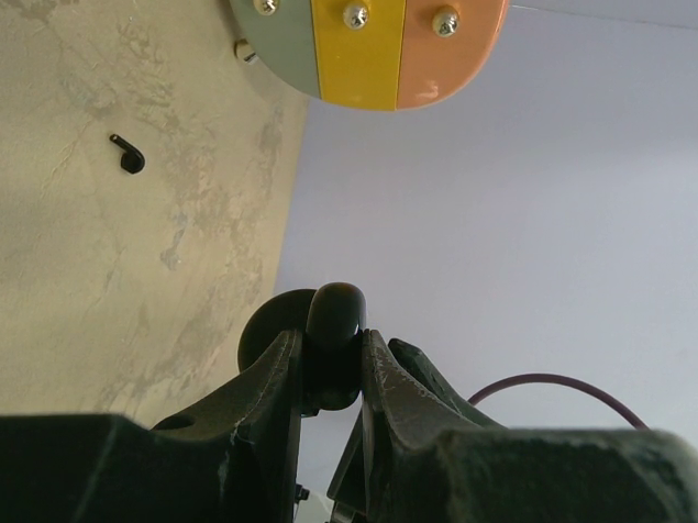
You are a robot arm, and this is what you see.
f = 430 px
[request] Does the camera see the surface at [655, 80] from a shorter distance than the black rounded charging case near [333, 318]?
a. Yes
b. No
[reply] b. No
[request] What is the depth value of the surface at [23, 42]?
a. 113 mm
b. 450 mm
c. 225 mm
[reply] c. 225 mm
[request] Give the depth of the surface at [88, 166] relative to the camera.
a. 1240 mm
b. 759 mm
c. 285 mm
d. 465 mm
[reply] c. 285 mm
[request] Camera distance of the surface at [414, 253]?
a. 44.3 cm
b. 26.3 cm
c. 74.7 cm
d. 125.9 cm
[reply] c. 74.7 cm
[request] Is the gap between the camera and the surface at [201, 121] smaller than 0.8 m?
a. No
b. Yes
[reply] b. Yes
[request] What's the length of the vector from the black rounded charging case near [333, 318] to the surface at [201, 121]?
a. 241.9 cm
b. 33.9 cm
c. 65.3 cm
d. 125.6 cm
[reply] b. 33.9 cm
